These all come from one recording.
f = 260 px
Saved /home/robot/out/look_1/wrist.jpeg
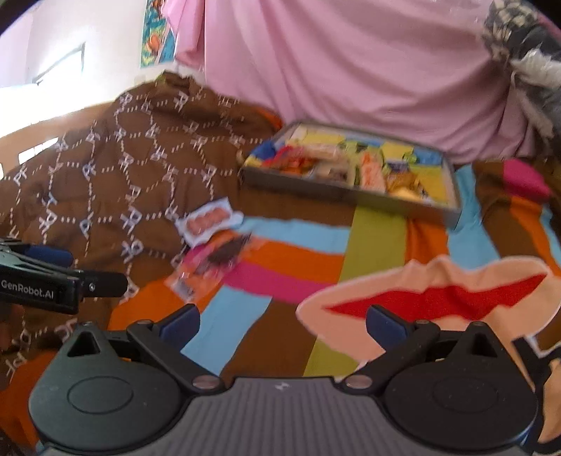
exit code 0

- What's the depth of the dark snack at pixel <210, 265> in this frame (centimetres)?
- Approximately 30.8 centimetres
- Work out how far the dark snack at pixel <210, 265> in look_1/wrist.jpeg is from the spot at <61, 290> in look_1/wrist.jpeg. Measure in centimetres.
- Approximately 21.5 centimetres
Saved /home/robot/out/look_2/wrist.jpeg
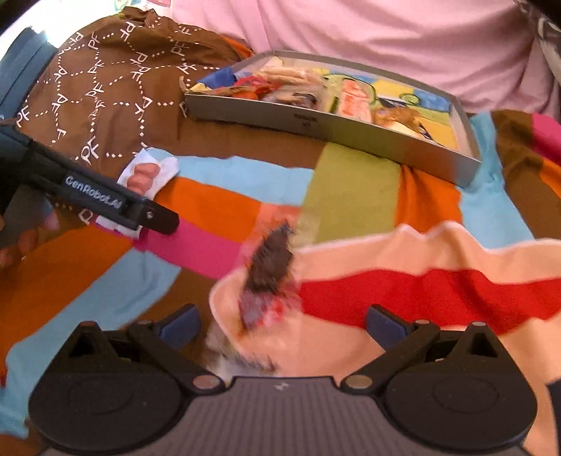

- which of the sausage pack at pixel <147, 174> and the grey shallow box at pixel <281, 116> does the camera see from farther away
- The grey shallow box
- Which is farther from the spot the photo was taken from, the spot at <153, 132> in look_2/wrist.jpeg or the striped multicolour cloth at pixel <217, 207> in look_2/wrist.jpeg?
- The spot at <153, 132> in look_2/wrist.jpeg
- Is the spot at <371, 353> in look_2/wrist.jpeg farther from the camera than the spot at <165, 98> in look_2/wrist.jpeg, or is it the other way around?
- The spot at <165, 98> in look_2/wrist.jpeg
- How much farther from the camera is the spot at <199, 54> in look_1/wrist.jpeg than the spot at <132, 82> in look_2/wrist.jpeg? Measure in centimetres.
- 31.9 centimetres
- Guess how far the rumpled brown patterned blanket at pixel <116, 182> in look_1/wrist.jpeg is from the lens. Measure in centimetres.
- Approximately 35.8 centimetres
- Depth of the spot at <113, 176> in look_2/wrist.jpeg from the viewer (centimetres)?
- Approximately 23.1 centimetres
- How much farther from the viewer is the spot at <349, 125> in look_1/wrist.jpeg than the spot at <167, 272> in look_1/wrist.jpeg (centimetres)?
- Approximately 23.0 centimetres
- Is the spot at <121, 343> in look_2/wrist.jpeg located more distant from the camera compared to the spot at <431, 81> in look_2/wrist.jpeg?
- No
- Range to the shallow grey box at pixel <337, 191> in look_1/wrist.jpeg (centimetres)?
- Approximately 36.6 centimetres
